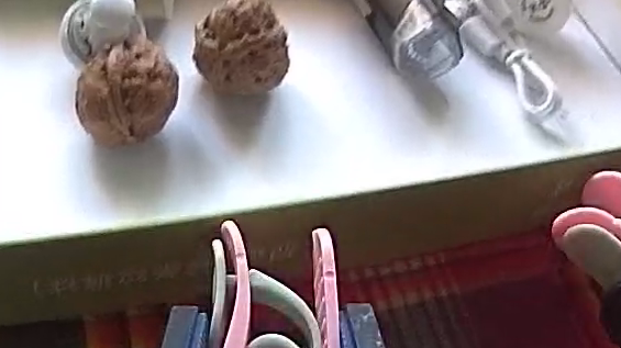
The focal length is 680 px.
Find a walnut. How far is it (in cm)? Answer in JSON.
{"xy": [124, 98], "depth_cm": 17.0}
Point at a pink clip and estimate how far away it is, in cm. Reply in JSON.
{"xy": [612, 202], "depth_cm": 15.5}
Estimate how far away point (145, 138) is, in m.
0.179
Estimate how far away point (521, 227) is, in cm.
18.1
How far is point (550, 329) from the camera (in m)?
0.167
